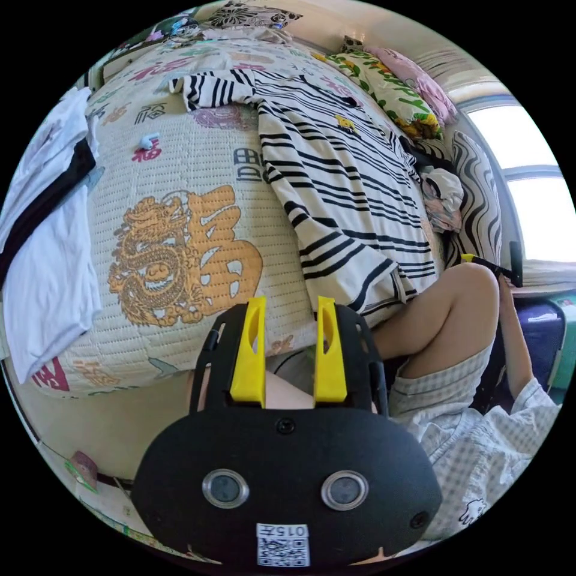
Operator: what is distance of the spot at pixel x=328, y=157 to the camera
Robot: 27.1 centimeters.
Operator: How far does the camera sit from the spot at pixel x=309, y=298?
Robot: 25.6 centimeters.
Operator: Estimate depth: the spot at pixel x=194, y=198.
Robot: 18.4 centimeters.
Operator: Now determine: the spot at pixel x=201, y=273 or the spot at pixel x=333, y=236, which is farther from the camera?
Robot: The spot at pixel x=333, y=236.
Operator: what depth is the spot at pixel x=251, y=277 at
Robot: 21.5 centimeters.
Operator: What's the z-distance of the spot at pixel x=191, y=194 from the camera?
Robot: 18.2 centimeters.
Operator: How distant is the spot at pixel x=251, y=277 from the spot at pixel x=194, y=198?
Robot: 13.7 centimeters.
